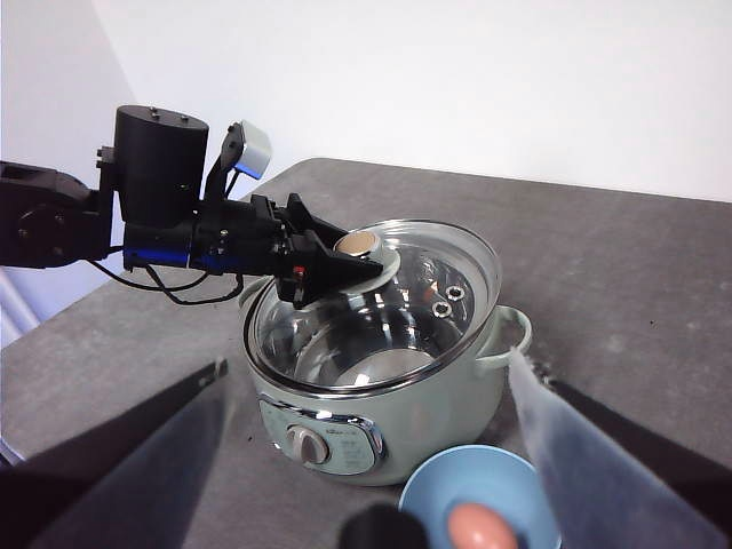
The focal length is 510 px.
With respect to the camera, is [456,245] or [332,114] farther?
[332,114]

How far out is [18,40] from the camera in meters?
1.106

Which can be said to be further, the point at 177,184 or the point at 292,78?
the point at 292,78

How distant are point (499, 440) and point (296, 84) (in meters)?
0.841

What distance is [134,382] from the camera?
0.653 m

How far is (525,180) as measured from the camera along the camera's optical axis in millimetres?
884

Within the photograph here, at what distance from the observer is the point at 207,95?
1.234m

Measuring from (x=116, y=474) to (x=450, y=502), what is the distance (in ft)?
1.288

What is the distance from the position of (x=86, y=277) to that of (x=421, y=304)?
1.240m

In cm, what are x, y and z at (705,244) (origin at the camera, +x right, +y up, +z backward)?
(41.7, 3.7, -65.5)

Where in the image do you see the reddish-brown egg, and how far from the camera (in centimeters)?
(477, 528), 39.0 centimeters

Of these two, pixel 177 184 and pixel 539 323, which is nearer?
pixel 177 184

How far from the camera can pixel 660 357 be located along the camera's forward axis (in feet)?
1.738

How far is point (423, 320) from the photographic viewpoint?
559 mm

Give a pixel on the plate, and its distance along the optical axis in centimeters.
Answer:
(428, 492), 41.9 centimeters

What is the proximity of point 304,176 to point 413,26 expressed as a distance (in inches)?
14.71

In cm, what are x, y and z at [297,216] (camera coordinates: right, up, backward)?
(-6.6, 4.8, -44.0)

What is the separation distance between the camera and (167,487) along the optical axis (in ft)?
0.316

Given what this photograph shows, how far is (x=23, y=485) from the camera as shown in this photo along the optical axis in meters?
0.061

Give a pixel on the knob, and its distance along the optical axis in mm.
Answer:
(358, 243), 451 mm
